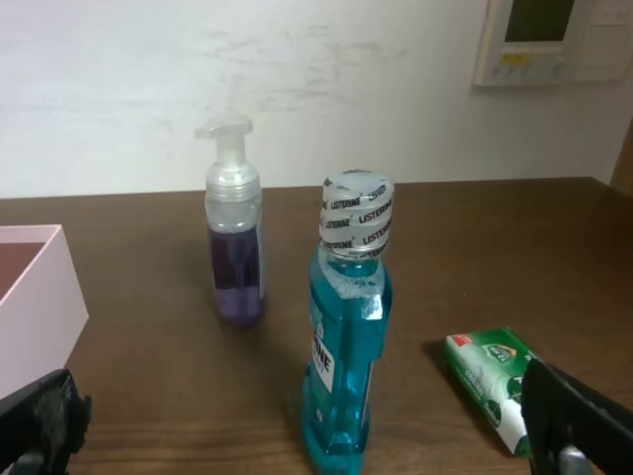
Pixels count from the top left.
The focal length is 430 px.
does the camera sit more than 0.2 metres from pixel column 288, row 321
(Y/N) Y
